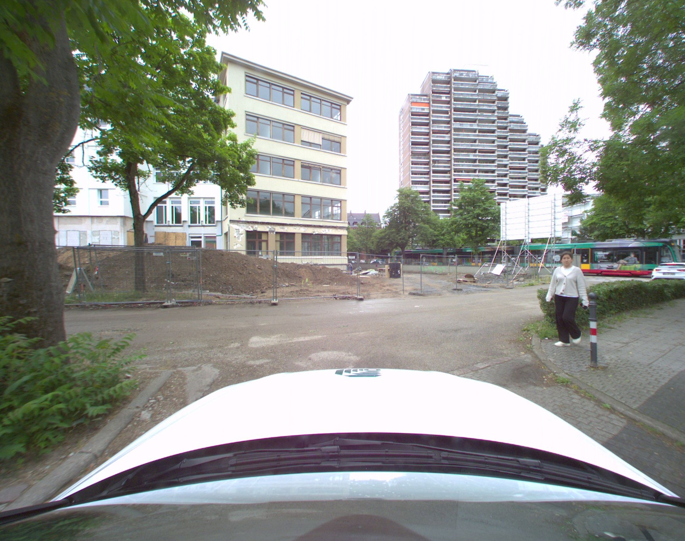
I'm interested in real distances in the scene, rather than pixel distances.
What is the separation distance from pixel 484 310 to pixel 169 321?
9.19 m

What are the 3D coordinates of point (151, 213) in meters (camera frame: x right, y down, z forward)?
(-7.50, -2.23, 11.24)

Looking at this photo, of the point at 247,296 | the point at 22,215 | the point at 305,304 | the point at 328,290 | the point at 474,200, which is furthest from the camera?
the point at 474,200

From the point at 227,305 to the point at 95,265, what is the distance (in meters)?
8.12

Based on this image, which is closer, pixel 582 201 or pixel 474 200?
pixel 582 201

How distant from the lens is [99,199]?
29254mm

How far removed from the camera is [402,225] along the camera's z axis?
41924 mm

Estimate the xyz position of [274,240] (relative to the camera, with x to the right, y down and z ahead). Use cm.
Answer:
(-712, -317, 2980)

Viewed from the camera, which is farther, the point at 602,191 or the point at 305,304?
the point at 305,304

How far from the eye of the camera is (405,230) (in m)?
43.2

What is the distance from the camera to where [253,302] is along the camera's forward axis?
35.6ft

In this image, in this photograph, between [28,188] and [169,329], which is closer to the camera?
[28,188]

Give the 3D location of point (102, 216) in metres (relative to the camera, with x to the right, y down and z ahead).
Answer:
(-24.26, -5.44, 29.11)

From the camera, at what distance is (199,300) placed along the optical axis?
396 inches

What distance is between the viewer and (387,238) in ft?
144

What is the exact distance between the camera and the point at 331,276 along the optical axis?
2098 centimetres

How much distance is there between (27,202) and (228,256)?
1382 cm

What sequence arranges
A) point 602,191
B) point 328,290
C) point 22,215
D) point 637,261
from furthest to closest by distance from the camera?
point 637,261
point 328,290
point 602,191
point 22,215

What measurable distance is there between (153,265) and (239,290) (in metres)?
4.26

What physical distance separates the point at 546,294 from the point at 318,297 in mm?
8872

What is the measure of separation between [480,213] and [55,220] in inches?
1341

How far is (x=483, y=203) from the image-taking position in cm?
3076

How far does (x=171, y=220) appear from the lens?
107ft
